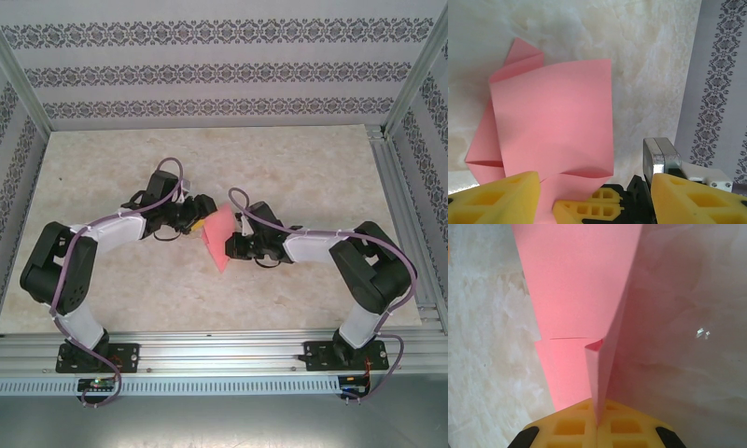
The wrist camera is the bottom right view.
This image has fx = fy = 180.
Give me the range from the camera to the paper at (579, 280).
[A] 23.1 centimetres [B] 11.8 centimetres
-> B
How far is the paper at (579, 280) from the tool's pointing line, up or down, in the wrist camera image?
[A] 5.5 centimetres up [B] 5.5 centimetres down
-> A
left or right of the jaws: the paper at (579, 280)
[A] right [B] left
-> B
